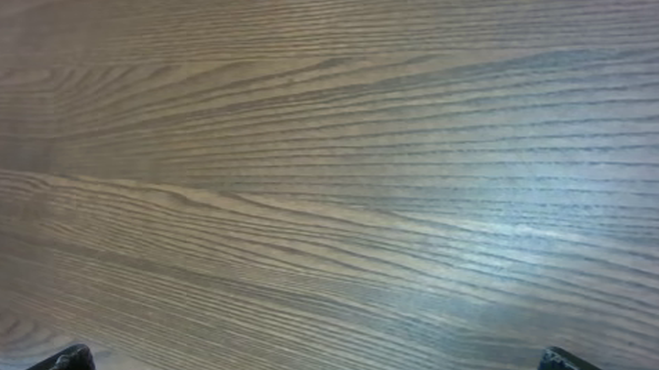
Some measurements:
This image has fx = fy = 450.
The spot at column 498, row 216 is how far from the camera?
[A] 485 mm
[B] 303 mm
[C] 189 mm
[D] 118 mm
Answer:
[B]
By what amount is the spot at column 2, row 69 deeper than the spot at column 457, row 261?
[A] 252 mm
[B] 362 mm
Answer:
[A]
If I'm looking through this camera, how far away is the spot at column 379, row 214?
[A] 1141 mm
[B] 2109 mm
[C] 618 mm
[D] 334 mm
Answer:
[D]
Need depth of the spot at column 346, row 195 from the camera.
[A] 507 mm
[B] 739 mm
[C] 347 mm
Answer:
[C]
